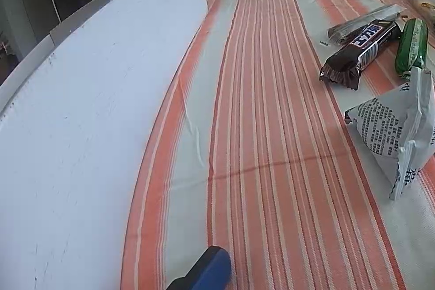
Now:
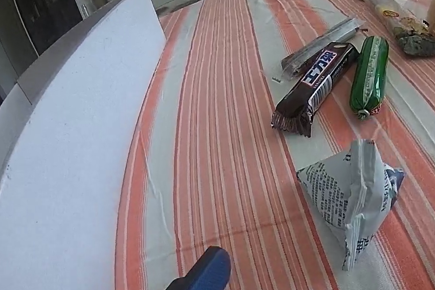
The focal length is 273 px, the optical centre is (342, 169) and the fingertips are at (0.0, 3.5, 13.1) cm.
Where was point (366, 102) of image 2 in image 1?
[411, 64]
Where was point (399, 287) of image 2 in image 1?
out of view
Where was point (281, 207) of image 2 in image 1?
[326, 144]
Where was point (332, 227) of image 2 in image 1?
[381, 158]
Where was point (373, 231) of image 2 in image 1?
[420, 165]
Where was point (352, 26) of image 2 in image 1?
[394, 11]
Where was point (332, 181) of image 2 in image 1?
[387, 110]
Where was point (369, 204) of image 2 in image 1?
[422, 132]
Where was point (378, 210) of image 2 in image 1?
[427, 142]
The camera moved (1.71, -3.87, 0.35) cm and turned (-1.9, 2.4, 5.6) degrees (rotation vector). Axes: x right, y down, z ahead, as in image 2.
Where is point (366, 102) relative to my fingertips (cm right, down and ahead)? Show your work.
Same point in image 1: (411, 64)
Lens distortion: too large to triangulate
Depth: about 17.1 cm
Right of the camera = (x - centre x) * depth / focal length = (366 - 342) * 17.1 / 273 = 1.5 cm
Down from the camera = (y - centre y) * depth / focal length = (102 - 169) * 17.1 / 273 = -4.2 cm
Offset = (right, down, depth) - fingertips = (1.5, -4.2, 17.1) - (0.0, 3.5, 13.1) = (1.5, -7.7, 4.0) cm
Between the fingers? no
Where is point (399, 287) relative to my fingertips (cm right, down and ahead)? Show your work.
Same point in image 1: out of view, so can't triangulate
Depth: about 12.0 cm
Right of the camera: about 2.7 cm
Down from the camera: about 5.6 cm
Offset = (right, down, depth) - fingertips = (2.7, 5.6, 12.0) - (0.0, 3.5, 13.1) = (2.7, 2.1, -1.1) cm
Between the fingers? maybe
